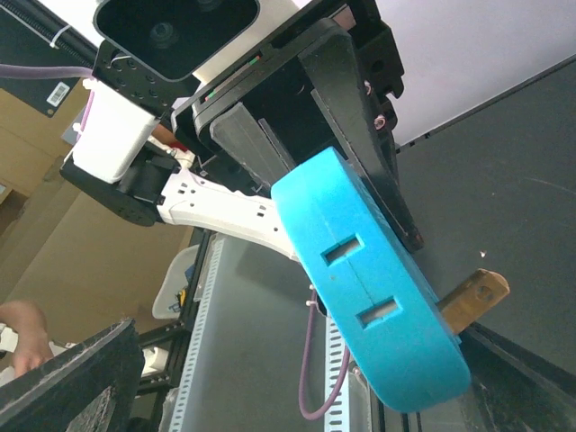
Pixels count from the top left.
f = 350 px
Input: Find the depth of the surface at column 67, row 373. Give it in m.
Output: 0.07 metres
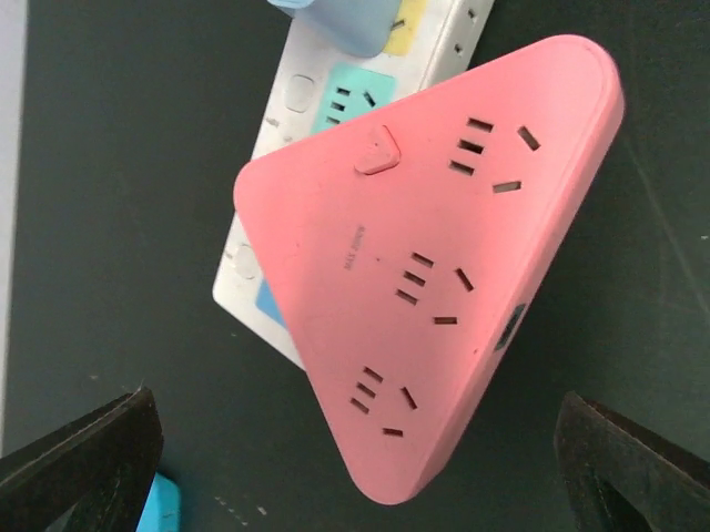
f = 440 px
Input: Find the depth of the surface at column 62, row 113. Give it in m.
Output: 0.38 metres
